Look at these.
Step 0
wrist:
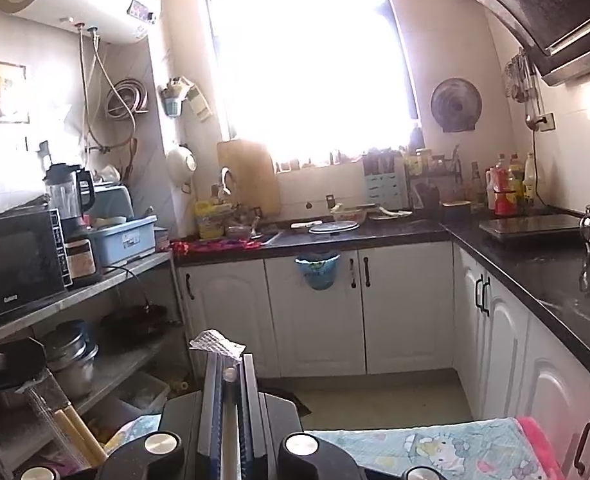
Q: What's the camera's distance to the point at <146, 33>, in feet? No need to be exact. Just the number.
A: 6
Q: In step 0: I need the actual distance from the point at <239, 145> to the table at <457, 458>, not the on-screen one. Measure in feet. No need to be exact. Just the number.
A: 7
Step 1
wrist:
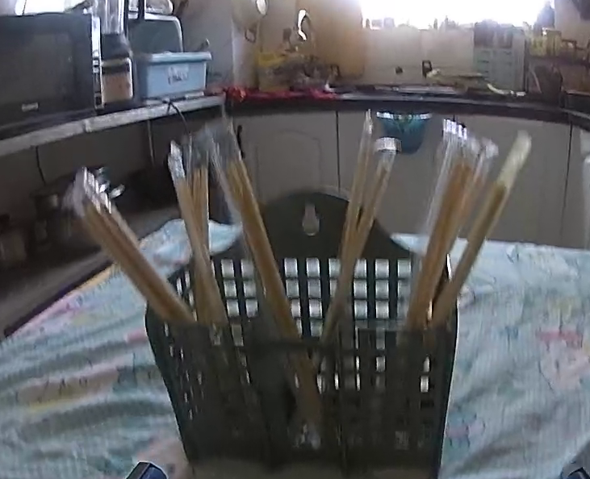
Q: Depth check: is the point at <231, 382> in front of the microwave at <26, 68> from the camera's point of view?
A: Yes
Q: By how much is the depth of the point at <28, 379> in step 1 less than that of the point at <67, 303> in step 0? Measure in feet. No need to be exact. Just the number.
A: 2
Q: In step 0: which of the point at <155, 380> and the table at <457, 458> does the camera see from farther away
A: point at <155, 380>
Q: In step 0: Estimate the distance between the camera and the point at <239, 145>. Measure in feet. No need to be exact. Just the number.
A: 7
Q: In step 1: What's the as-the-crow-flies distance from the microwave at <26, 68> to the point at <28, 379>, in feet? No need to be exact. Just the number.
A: 3
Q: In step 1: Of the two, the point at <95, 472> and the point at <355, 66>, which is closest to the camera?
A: point at <95, 472>
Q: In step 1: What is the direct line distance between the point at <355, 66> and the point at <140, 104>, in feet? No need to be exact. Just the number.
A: 4
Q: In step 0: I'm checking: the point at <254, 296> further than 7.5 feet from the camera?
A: No
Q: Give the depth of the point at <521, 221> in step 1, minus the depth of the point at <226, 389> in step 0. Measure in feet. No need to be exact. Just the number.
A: 5
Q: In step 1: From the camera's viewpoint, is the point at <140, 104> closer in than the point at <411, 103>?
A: Yes
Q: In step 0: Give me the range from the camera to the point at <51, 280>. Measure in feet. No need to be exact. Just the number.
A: 3
